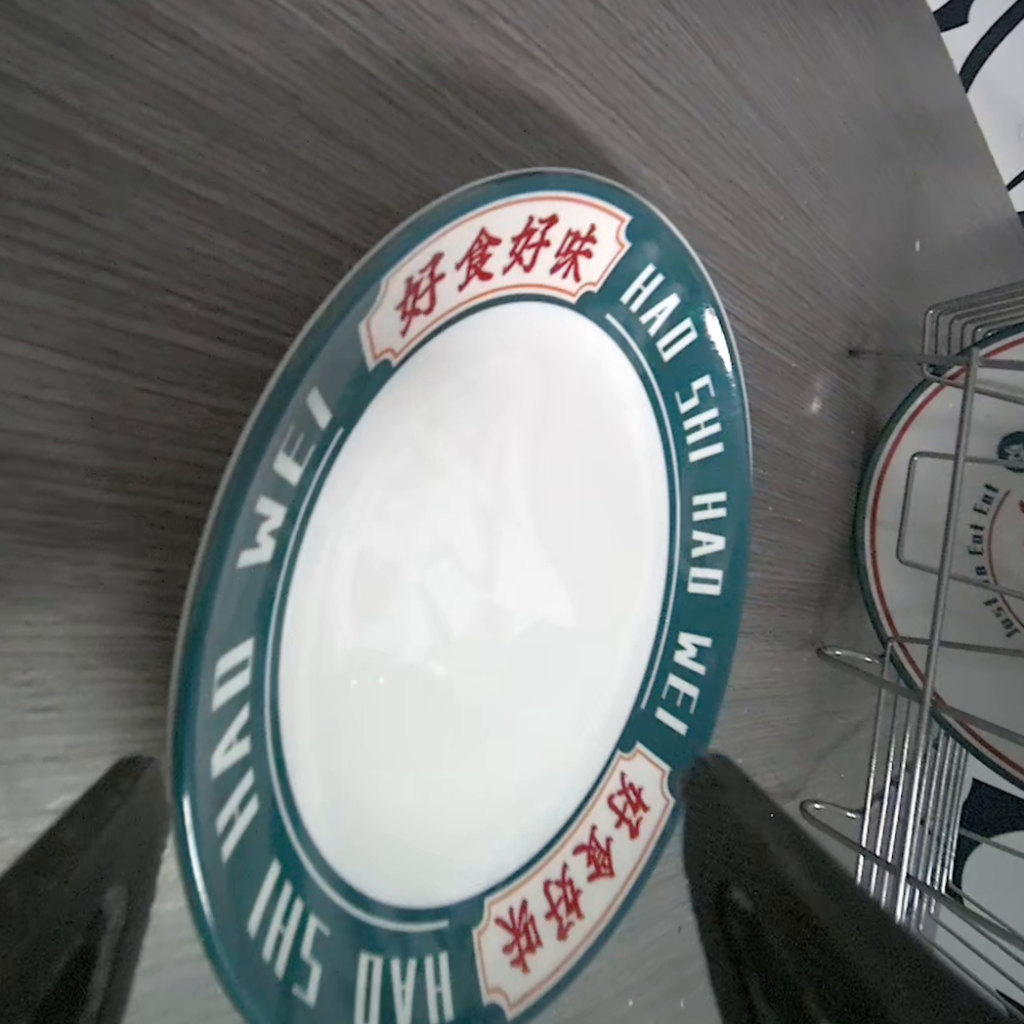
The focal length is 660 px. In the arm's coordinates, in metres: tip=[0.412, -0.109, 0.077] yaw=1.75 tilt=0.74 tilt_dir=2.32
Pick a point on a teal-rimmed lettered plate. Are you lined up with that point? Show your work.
Teal-rimmed lettered plate: pixel (466, 602)
Going straight down, the gripper lands at: (278, 690)
Gap right in the picture ~ 0.058 m
Gap up in the picture ~ 0.002 m
Picture right, in the arm's axes = (cos(yaw), sin(yaw)) = (cos(1.75), sin(1.75)) = (-0.178, 0.984)
Picture up, in the arm's axes = (-sin(yaw), cos(yaw)) = (-0.984, -0.178)
Move = gap right * picture right + gap up * picture up = 0.058 * (-0.178, 0.984) + 0.002 * (-0.984, -0.178) = (-0.012, 0.057) m
Goal = tip + move = (0.412, -0.109) + (-0.012, 0.057) = (0.400, -0.052) m
Length of the move = sqrt((-0.012)**2 + 0.057**2) = 0.058 m
Lined up (within 0.02 m)? 0.058 >= 0.02, so no
